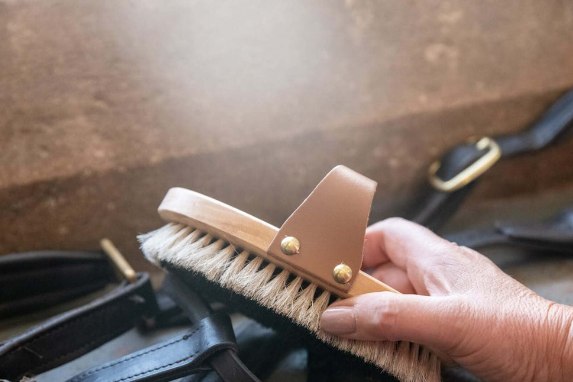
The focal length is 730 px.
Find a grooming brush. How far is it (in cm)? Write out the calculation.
Location: (287, 265)
Endpoints: (161, 204), (438, 360)
Size in pixels = sqrt((438 - 161)^2 + (360 - 204)^2) = 318 px
Real size ≈ 17.5 cm
Distance from the camera = focal length * real size / size in pixels = 730 * 17.5 / 318 = 40.2 cm
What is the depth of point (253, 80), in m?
0.57
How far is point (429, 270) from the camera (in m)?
0.44
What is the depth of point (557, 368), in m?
0.40
